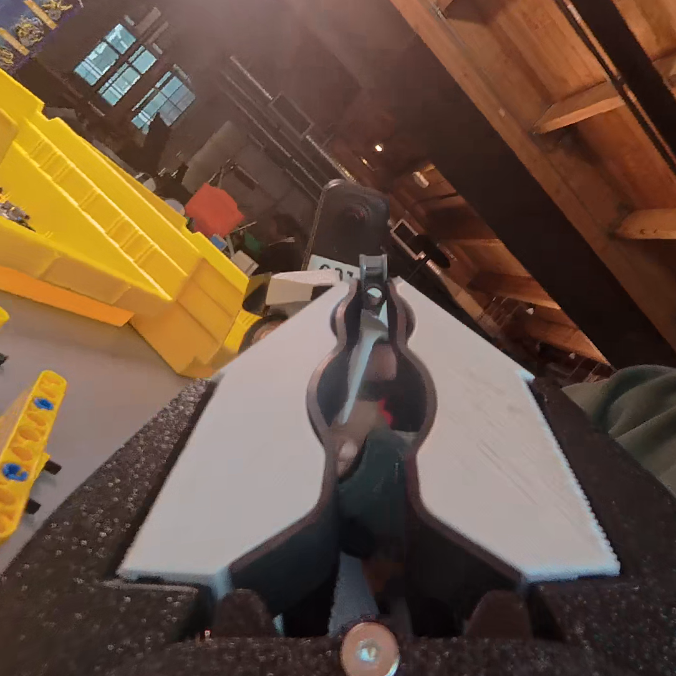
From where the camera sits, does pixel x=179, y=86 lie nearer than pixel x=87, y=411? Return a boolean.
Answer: False
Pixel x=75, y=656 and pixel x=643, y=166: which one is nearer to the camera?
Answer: Pixel x=75, y=656
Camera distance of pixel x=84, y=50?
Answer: 14.3 feet
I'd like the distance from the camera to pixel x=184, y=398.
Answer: 0.3 feet
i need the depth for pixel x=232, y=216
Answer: 10.9 feet
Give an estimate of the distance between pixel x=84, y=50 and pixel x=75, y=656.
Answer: 17.5 feet
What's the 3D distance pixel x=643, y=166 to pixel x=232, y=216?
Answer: 10.5 feet
